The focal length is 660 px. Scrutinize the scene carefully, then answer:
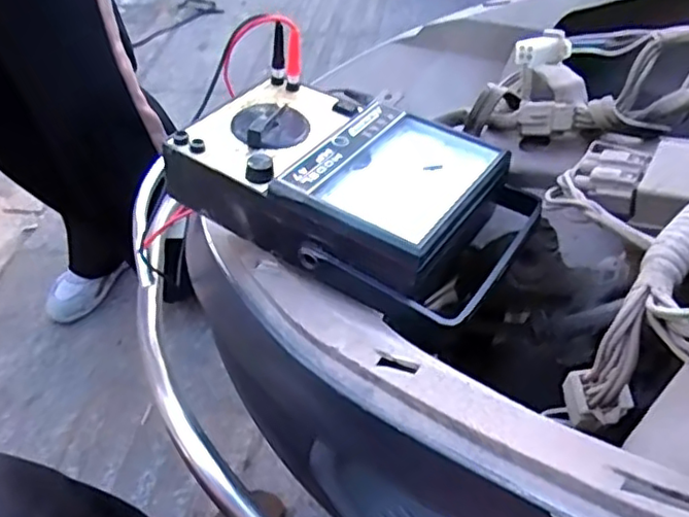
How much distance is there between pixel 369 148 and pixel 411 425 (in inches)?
6.52

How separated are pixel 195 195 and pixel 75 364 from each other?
35.00 inches

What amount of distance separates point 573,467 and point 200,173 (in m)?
0.238

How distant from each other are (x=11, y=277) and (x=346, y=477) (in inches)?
44.32

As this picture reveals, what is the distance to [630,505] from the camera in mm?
195

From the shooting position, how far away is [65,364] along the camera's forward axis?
3.705 ft

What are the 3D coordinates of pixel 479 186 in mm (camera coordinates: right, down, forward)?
(69, -37, 342)

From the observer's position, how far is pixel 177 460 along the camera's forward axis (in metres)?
0.970

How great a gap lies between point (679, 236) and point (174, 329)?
992 mm

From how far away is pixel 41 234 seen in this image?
1376mm

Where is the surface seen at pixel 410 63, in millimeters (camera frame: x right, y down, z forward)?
(54, -161, 549)

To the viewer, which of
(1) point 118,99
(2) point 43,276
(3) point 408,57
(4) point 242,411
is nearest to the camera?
(3) point 408,57

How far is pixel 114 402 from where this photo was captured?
1055 millimetres

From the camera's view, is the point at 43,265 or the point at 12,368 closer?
the point at 12,368

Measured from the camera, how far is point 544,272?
0.414m

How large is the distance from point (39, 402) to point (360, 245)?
3.208 feet

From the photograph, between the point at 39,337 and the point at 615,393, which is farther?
the point at 39,337

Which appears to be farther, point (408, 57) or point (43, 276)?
point (43, 276)

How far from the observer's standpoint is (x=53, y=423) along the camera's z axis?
1058mm

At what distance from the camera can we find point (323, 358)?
31.2cm

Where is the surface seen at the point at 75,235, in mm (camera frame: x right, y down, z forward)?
(-476, -41, 1131)

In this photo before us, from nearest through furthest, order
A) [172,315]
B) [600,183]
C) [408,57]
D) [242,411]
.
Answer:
[600,183], [408,57], [242,411], [172,315]

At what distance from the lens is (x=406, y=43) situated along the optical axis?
1.818ft
